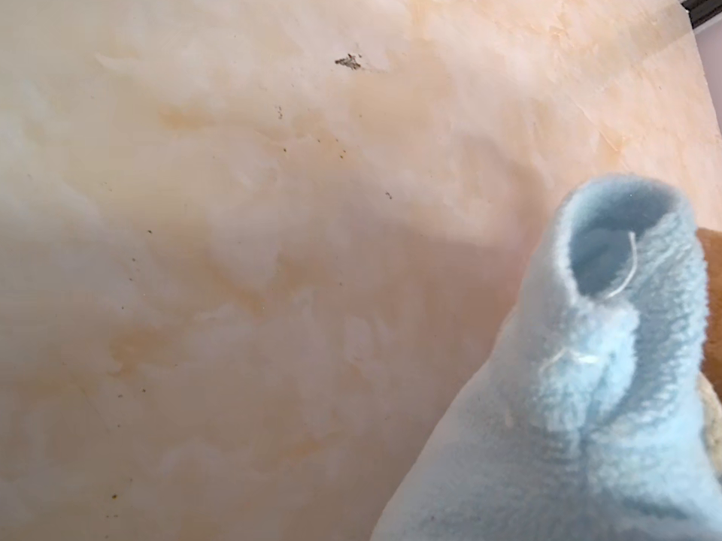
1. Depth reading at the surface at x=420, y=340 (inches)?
8.4
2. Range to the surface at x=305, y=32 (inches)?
8.8
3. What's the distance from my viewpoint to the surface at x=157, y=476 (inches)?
5.9
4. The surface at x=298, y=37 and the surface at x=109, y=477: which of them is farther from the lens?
surface at x=298, y=37
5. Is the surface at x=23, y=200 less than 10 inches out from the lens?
yes
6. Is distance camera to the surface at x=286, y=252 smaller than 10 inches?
yes
